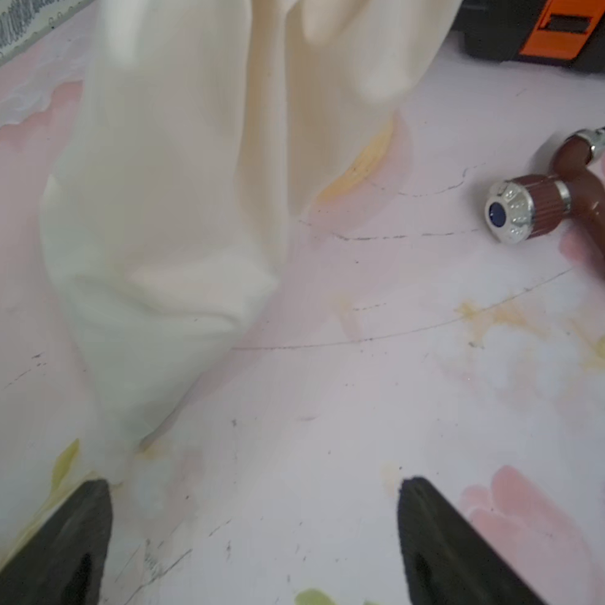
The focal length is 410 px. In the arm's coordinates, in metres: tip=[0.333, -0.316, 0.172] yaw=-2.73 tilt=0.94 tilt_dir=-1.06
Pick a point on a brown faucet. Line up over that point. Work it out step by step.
Brown faucet: pixel (529, 203)
Where the gripper would land: (296, 495)
Error right in the picture ≈ 0.148 m
Error up in the picture ≈ 0.144 m
Picture right, in the arm's axes = (cos(yaw), sin(yaw)) = (cos(-2.73), sin(-2.73)) = (-0.916, -0.400)
Picture up, in the arm's axes = (-sin(yaw), cos(yaw)) = (0.400, -0.916)
Move = error right × picture right + error up × picture up = 0.148 × (-0.916, -0.400) + 0.144 × (0.400, -0.916) = (-0.078, -0.191) m
Target = tip + move = (0.333, -0.316) + (-0.078, -0.191) = (0.255, -0.507) m
Distance to move = √((-0.078)² + (-0.191)²) = 0.206 m
Lined up to begin with (within 0.02 m)? 0.206 ≥ 0.02, so no
